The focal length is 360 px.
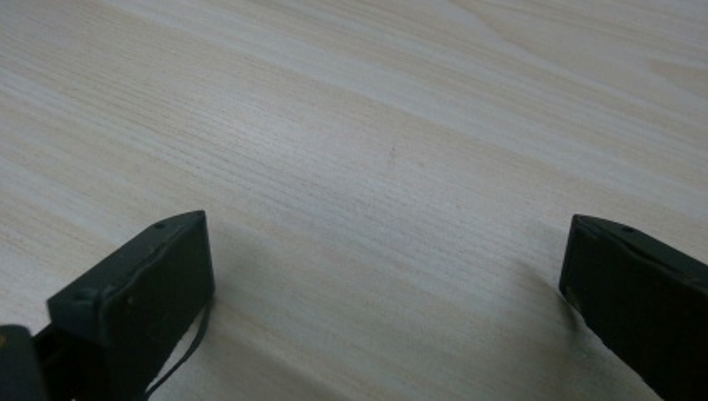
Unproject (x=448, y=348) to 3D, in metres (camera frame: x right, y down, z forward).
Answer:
(0.024, 0.038, 0.092)

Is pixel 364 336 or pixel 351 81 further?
pixel 351 81

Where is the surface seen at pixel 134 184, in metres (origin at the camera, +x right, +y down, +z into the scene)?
(-0.068, -0.005, 0.113)

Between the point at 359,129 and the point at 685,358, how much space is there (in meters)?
0.097

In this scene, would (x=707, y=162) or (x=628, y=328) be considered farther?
(x=707, y=162)

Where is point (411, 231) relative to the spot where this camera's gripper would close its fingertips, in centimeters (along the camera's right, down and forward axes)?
(0.8, 0.3, -0.5)

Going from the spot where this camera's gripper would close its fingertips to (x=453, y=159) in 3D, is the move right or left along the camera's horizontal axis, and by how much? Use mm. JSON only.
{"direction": "right", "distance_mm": 24}

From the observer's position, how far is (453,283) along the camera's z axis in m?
0.100

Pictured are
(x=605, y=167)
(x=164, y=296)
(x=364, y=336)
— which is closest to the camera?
(x=164, y=296)

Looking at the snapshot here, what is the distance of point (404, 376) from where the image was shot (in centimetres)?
8.9

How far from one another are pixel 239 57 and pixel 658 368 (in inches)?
5.86

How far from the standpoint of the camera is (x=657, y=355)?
0.063 metres

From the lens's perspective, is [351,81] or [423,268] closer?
[423,268]

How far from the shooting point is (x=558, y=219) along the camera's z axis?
0.110 m

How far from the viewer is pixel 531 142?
0.123 meters

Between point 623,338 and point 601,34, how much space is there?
0.134 metres

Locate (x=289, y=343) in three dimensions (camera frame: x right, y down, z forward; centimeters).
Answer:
(-1.6, 3.7, 9.2)

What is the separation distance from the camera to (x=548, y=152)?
0.397ft

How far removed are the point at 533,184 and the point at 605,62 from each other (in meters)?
0.070

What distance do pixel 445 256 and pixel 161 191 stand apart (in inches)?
3.46

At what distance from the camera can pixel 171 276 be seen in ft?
0.222

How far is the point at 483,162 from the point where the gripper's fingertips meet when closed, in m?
0.039

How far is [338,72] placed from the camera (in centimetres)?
13.6

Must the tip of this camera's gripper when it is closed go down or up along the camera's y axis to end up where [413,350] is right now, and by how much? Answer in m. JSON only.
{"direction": "down", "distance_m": 0.032}

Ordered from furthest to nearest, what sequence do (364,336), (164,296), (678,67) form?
(678,67) → (364,336) → (164,296)

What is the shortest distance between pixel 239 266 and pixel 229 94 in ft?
0.212

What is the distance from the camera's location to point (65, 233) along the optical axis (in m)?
0.105
